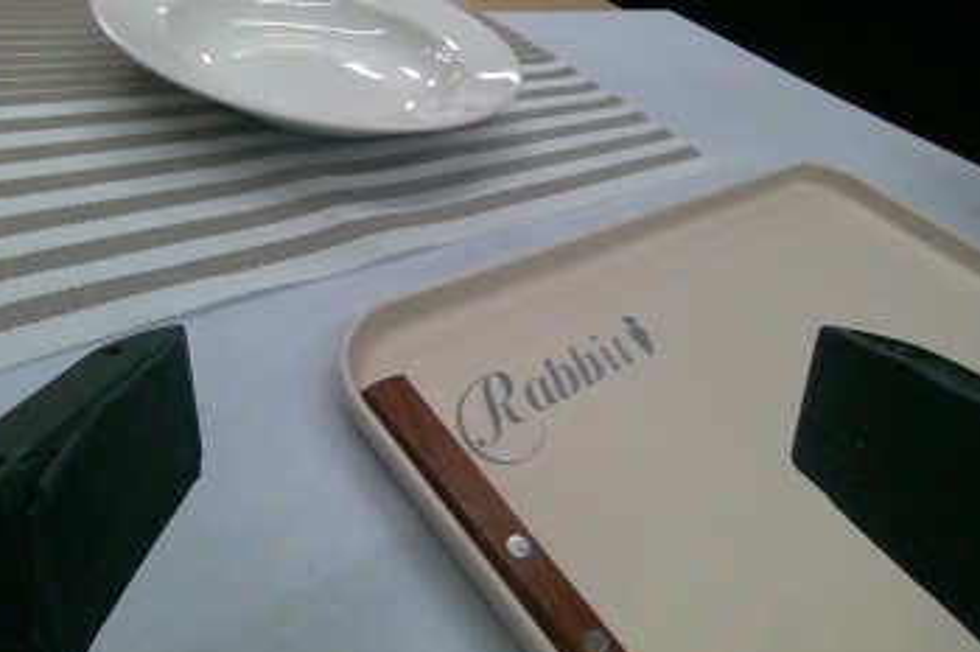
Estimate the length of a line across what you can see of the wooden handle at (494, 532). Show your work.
Real size: about 1.3 cm
Edge pixels: (477, 547), (514, 517)
Size in the image = sqrt((514 - 477)^2 + (547 - 517)^2) = 48 px
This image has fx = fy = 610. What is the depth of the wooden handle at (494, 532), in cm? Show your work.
Distance = focal length * real size / size in the image = 610 * 1.3 / 48 = 16.5 cm
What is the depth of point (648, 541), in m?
0.178
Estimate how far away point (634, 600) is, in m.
0.164
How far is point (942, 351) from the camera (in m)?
0.288
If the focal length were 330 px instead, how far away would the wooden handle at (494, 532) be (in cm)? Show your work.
Distance = focal length * real size / size in the image = 330 * 1.3 / 48 = 8.9 cm
